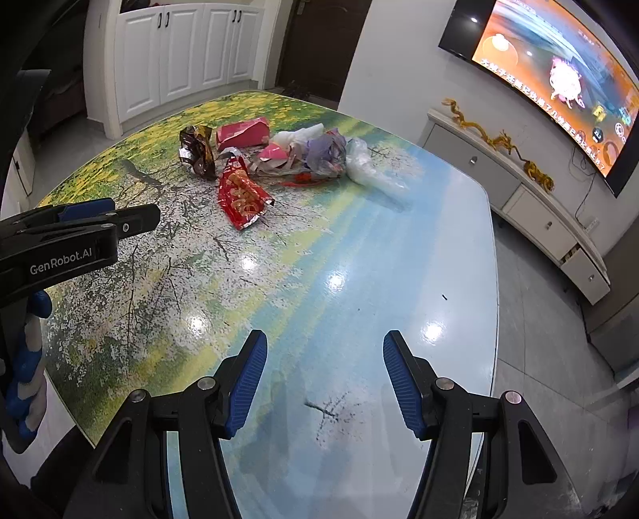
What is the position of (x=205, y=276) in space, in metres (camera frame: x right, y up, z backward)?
(-0.088, -0.004, -0.166)

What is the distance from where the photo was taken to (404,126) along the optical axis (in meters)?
1.349

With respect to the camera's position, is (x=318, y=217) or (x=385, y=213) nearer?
(x=318, y=217)

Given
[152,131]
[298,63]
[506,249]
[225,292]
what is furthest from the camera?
[298,63]

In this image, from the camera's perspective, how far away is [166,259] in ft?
0.544

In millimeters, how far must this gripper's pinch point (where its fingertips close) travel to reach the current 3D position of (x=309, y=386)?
37

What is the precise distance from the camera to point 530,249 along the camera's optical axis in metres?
1.268

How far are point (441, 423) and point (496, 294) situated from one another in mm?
232

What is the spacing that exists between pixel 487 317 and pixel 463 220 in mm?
148

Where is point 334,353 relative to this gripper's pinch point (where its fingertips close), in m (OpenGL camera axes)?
(0.005, -0.017, -0.027)

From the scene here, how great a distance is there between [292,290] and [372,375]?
0.270 ft

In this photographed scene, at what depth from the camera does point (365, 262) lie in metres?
0.209

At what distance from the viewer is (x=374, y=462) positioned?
0.117 meters

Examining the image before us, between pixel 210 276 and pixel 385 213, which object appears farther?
pixel 385 213

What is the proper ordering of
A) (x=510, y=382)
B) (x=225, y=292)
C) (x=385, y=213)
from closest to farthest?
(x=225, y=292) → (x=385, y=213) → (x=510, y=382)

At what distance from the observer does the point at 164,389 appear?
0.114 meters

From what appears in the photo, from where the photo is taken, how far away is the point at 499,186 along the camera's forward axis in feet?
3.462

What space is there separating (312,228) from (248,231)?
5.7 centimetres

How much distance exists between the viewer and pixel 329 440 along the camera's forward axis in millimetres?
122

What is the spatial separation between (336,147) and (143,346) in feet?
0.879

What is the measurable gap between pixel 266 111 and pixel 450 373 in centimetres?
47.3

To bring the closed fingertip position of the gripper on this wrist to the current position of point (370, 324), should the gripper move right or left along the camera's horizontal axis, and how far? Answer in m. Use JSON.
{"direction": "right", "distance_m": 0.032}

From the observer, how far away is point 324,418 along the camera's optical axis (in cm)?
13.0

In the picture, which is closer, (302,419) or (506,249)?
(302,419)

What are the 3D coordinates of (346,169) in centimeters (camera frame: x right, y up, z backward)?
(2.4, 11.7, -26.4)

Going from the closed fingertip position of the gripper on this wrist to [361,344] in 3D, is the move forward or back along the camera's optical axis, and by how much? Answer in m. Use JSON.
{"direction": "forward", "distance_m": 0.035}

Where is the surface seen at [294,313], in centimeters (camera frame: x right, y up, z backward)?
(-2.1, -2.9, -16.7)
